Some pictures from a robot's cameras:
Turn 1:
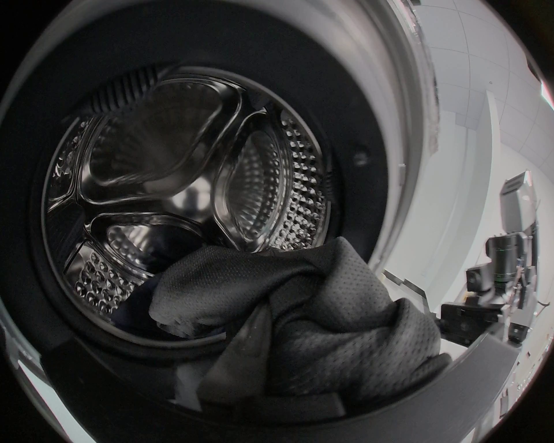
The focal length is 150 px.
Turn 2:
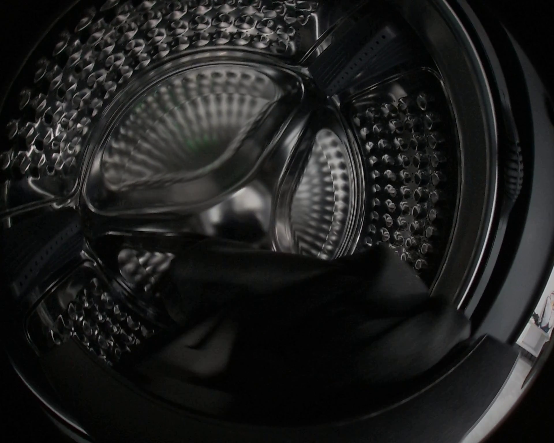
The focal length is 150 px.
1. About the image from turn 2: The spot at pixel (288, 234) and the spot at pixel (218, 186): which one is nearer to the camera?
The spot at pixel (218, 186) is closest.
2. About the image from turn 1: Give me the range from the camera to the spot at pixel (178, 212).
Estimated at 27.7 cm.
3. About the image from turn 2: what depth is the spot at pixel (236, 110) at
Estimated at 18.1 cm.
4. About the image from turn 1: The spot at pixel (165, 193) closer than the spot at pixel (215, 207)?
yes
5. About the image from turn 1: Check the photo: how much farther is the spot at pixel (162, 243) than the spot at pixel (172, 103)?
The spot at pixel (162, 243) is 9.3 cm farther back.
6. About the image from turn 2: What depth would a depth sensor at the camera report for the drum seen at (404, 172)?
Depth: 19.3 cm.
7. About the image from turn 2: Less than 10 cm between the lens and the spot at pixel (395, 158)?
no
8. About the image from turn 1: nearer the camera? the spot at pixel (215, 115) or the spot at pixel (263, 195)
The closer one is the spot at pixel (215, 115).
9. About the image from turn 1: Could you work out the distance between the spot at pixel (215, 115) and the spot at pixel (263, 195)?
It's about 23.5 cm.
